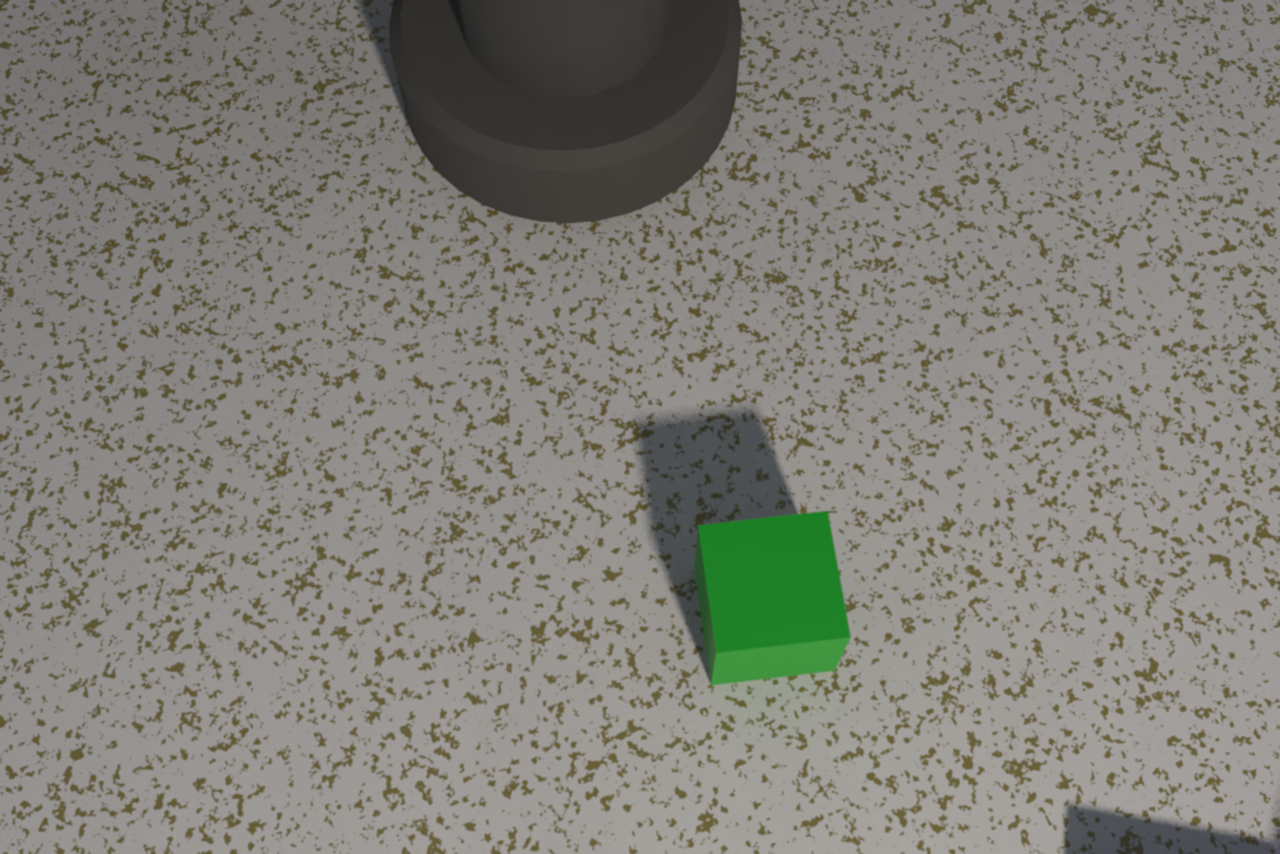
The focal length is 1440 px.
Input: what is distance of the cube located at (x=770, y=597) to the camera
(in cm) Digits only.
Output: 34.7
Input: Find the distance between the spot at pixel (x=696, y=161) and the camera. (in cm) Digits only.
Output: 42.3
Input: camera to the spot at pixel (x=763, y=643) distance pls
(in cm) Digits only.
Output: 34.2
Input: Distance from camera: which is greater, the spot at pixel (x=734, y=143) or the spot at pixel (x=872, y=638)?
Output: spot at pixel (x=734, y=143)
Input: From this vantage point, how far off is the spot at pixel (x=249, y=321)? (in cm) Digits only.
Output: 41.4
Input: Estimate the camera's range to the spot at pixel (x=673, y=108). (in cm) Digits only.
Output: 40.1
